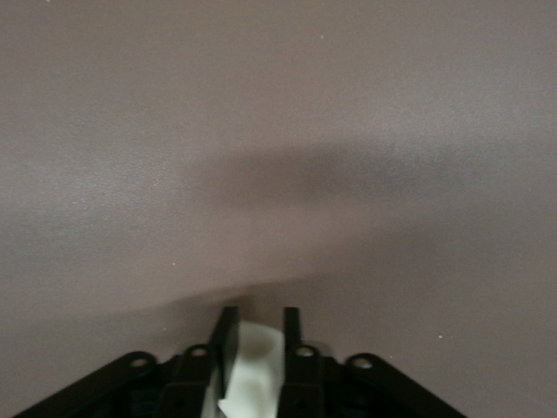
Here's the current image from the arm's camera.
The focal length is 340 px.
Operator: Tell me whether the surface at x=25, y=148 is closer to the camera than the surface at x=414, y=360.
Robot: Yep.
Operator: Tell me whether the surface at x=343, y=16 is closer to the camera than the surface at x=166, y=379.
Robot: Nope.
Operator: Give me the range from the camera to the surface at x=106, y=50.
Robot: 16.9 centimetres.
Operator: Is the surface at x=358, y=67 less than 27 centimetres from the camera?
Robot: Yep.
